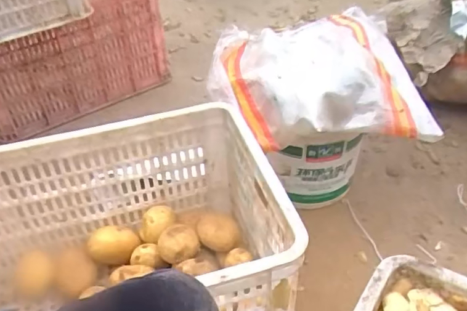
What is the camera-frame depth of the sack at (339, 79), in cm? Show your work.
Opposite edges: (206, 88), (409, 76)
Physical size parallel to the image plane ≈ 36.4 cm
Size in the image = √((409 − 206)² + (88 − 76)²) = 203 px
Focal length ≈ 480 px
Distance from the camera = focal length × physical size ÷ size in the image = 480 × 36.4 ÷ 203 = 86.1 cm
